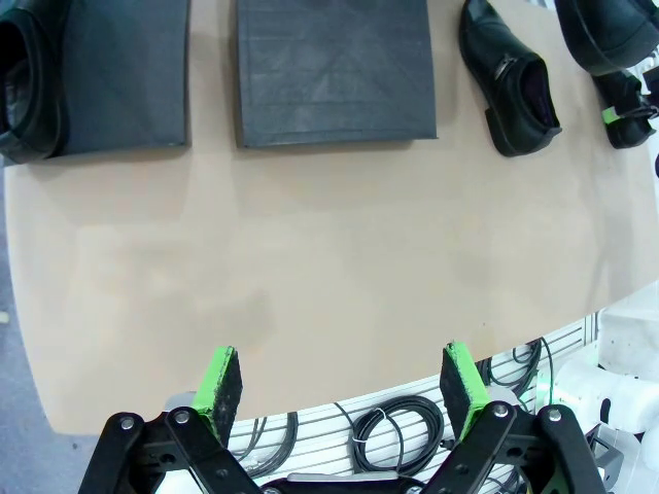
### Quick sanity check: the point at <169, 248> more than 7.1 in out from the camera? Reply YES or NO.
YES

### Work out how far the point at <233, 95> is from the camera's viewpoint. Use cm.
~39.9 cm

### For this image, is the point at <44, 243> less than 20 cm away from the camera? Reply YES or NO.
NO

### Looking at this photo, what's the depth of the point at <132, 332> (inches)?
~14.7 in

